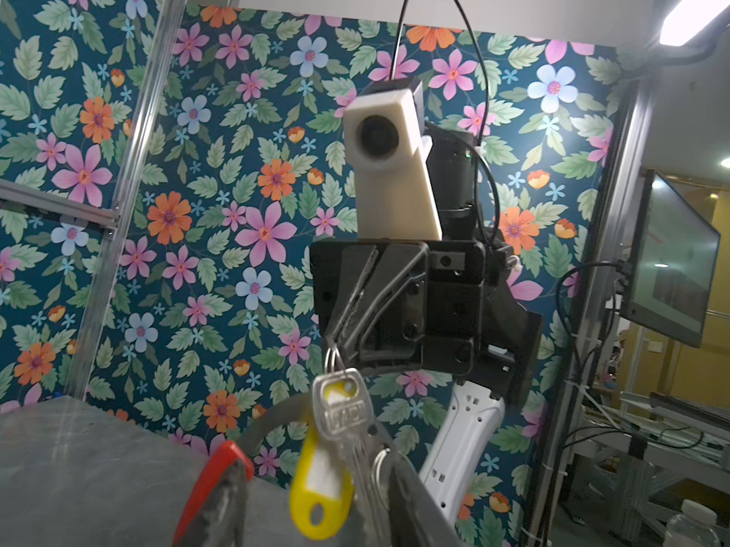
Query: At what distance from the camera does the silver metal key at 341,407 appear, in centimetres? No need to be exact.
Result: 13 cm
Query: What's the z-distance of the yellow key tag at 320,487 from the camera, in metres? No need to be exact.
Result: 0.13 m
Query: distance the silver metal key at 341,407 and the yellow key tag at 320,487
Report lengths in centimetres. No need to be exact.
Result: 3 cm
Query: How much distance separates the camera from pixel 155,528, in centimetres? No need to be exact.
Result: 48 cm
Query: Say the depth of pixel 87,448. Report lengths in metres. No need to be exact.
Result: 0.60 m
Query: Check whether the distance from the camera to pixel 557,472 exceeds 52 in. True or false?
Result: false
